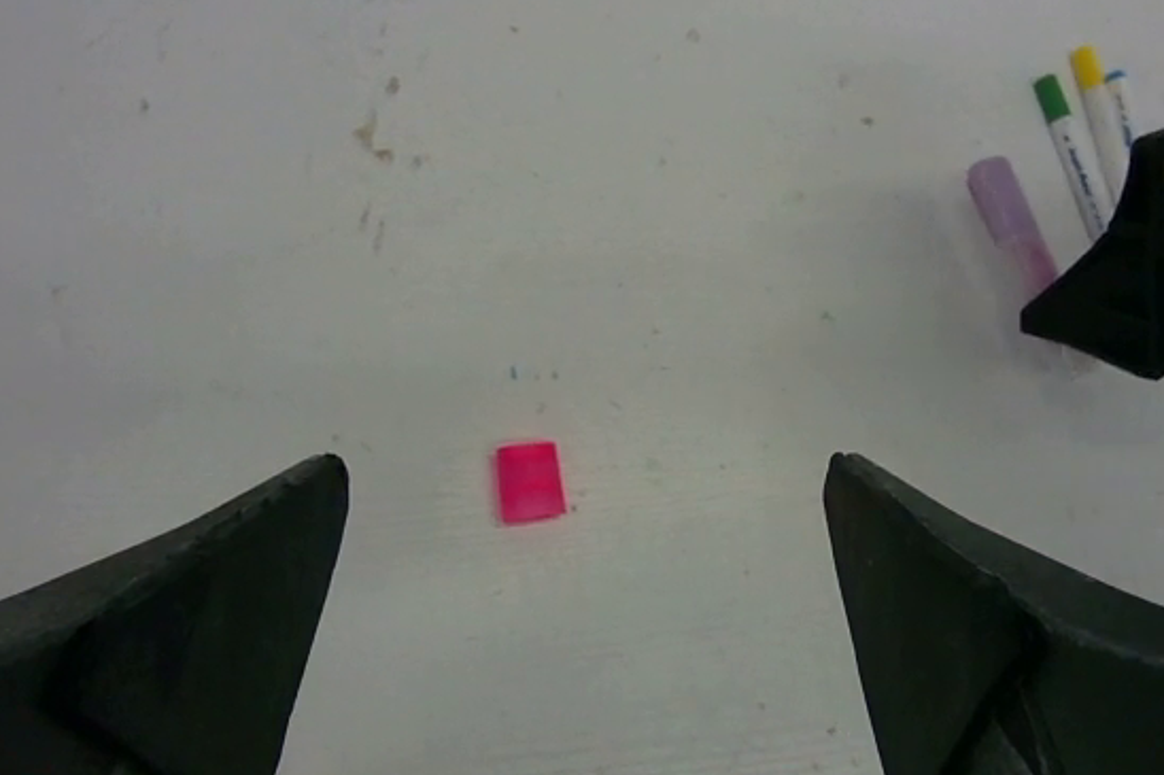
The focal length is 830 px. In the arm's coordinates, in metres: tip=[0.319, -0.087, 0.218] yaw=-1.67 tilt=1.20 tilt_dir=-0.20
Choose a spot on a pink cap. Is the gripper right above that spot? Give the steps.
Pink cap: at (527, 466)
Where the gripper would land: (492, 556)
Offset right in the image ≈ 0.011 m
Offset up in the image ≈ 0.035 m
Image right, in the arm's axes = (cos(yaw), sin(yaw)) = (cos(-1.67), sin(-1.67)) = (-0.099, -0.995)
Image up, in the arm's axes = (-sin(yaw), cos(yaw)) = (0.995, -0.099)
Move = offset right * image right + offset up * image up = 0.011 * (-0.099, -0.995) + 0.035 * (0.995, -0.099) = (0.034, -0.014) m
Target = tip + move = (0.319, -0.087) + (0.034, -0.014) = (0.353, -0.101) m
Length of the move = sqrt(0.034^2 + (-0.014)^2) = 0.037 m
Lined up (within 0.02 m)? 0.037 >= 0.02, so no
